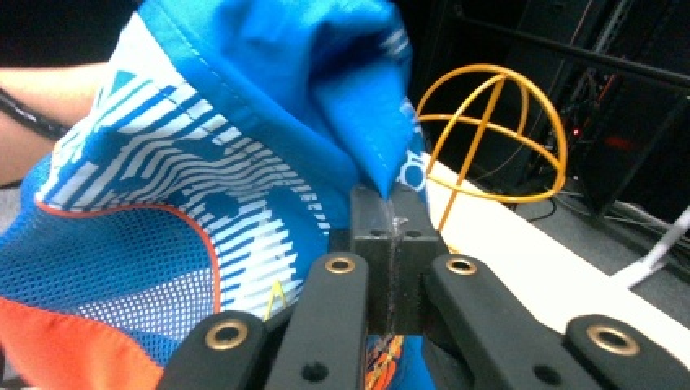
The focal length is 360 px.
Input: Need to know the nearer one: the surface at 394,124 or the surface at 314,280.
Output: The surface at 314,280
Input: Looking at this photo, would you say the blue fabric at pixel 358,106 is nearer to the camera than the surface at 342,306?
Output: No
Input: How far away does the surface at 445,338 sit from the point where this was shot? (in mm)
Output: 72 mm
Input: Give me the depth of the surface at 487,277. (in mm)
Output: 69 mm
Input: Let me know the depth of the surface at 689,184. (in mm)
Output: 1568 mm
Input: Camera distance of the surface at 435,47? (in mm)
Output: 1410 mm
